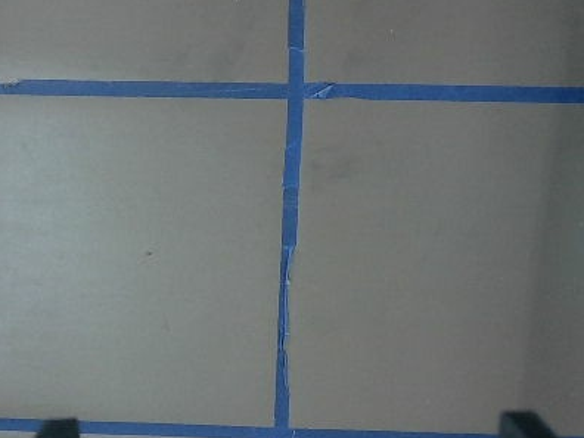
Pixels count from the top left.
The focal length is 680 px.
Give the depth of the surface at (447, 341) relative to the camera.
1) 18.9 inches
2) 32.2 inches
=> 1
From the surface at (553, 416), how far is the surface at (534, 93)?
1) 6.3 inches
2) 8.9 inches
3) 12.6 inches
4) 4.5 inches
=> 2
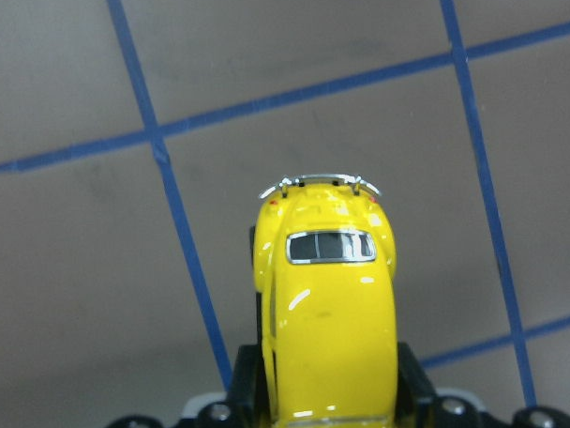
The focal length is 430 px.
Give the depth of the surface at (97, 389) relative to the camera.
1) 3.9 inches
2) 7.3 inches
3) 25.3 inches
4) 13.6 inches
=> 4
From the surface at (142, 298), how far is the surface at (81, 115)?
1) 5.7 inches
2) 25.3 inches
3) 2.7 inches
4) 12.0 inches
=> 1
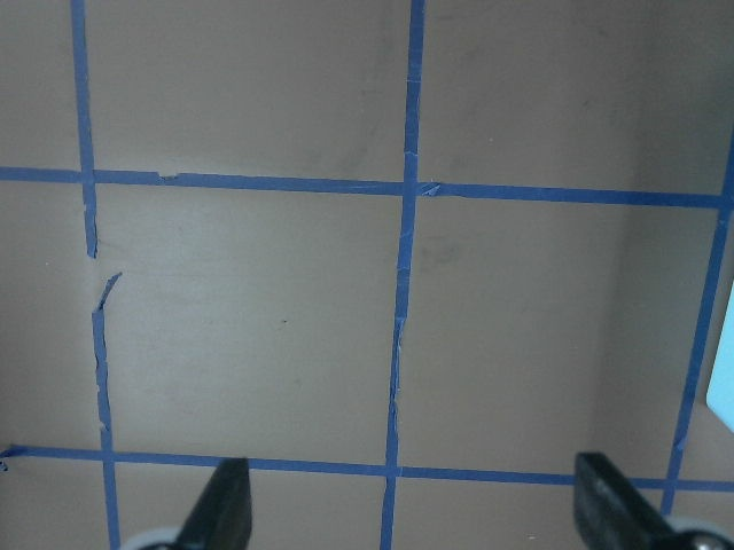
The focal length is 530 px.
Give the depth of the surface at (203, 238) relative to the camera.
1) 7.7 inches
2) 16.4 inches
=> 2
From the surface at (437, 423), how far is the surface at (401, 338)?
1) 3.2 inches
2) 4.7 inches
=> 1
